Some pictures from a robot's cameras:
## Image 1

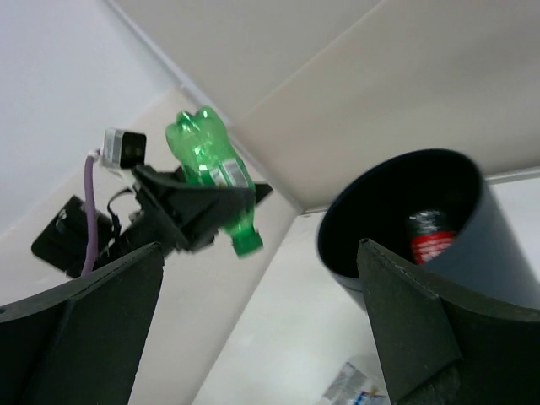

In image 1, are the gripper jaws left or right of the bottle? left
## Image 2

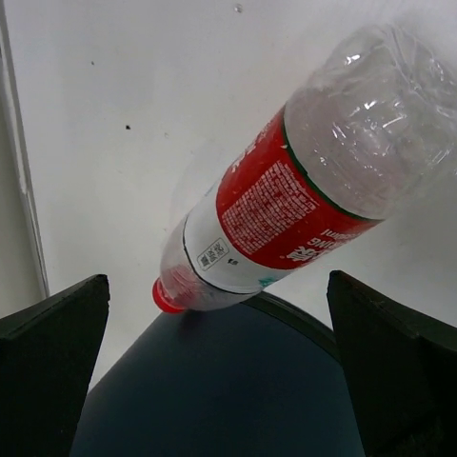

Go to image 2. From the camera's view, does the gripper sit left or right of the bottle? left
